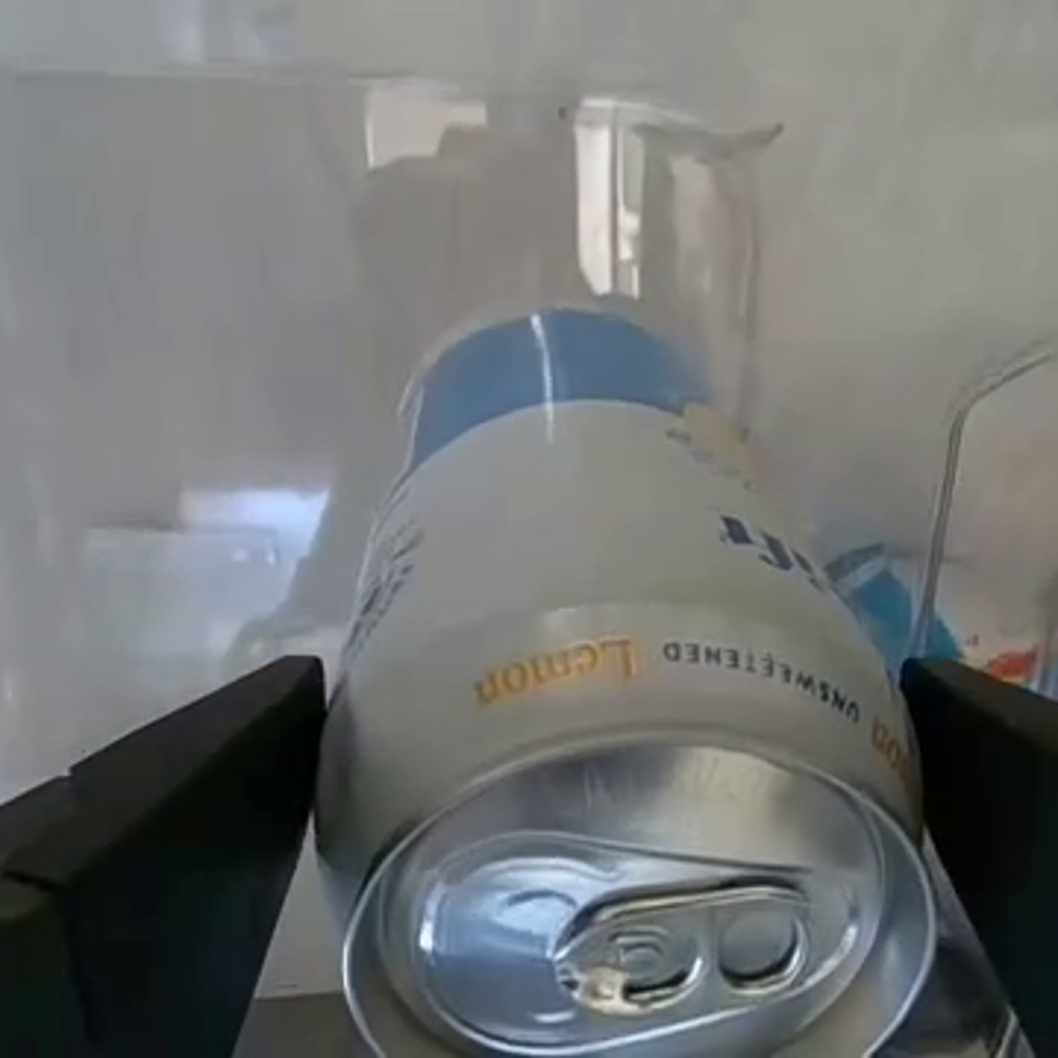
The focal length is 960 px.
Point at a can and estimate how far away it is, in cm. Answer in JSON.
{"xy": [621, 821], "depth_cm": 8.7}
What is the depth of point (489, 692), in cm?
8.9
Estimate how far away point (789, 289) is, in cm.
20.5
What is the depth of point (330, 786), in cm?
9.5
